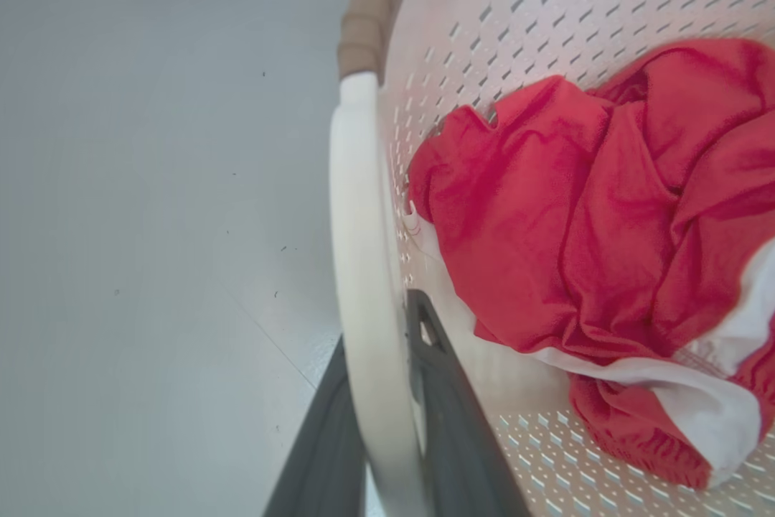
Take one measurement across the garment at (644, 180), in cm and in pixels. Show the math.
Actual size ≈ 17.4 cm
Opposite edges: (562, 368), (706, 39)
Size in the image = √((706 - 562)² + (368 - 39)²) = 359 px
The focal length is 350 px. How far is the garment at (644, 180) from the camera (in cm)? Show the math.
Distance from the camera = focal length × actual size / size in the image = 350 × 17.4 / 359 = 17.0 cm
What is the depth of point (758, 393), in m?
0.14
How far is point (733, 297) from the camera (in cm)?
13.7
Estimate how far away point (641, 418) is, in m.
0.14
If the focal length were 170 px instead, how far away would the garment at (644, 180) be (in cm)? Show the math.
Distance from the camera = focal length × actual size / size in the image = 170 × 17.4 / 359 = 8.2 cm
